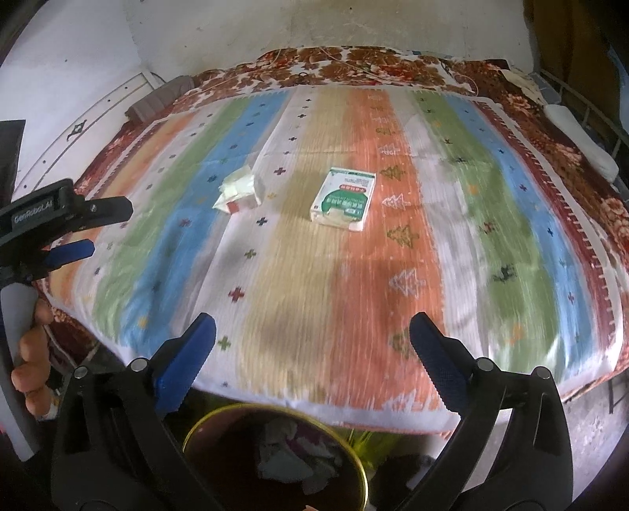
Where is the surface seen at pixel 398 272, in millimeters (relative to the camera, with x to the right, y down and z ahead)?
(101, 27, 267)

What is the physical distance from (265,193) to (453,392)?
1.196ft

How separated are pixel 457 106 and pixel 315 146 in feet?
1.614

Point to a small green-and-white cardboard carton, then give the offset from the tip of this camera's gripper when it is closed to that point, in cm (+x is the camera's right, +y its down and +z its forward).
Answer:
(344, 199), offset (4.2, -10.3, 18.7)

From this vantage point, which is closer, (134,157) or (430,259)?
(430,259)

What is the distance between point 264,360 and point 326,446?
25.5 centimetres

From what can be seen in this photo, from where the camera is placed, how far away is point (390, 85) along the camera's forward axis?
648 millimetres

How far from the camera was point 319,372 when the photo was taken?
21.7cm

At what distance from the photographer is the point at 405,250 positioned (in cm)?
28.5

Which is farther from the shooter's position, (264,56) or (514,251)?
(264,56)

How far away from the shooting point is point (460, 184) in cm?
34.4

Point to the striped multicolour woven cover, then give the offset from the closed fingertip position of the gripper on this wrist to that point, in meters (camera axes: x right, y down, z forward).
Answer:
[393,275], offset (0.093, -0.006, 0.137)

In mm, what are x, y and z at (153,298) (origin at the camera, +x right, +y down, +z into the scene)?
(-228, 71, 289)

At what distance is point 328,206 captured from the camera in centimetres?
31.2

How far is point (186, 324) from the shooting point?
258 mm

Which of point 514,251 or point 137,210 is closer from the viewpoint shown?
point 514,251

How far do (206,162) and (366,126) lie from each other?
36.3cm

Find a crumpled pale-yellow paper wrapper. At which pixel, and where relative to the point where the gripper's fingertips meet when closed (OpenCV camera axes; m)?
(238, 191), offset (-0.106, -0.119, 0.199)

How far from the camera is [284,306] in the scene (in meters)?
0.257

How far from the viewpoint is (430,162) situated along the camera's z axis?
0.383 m
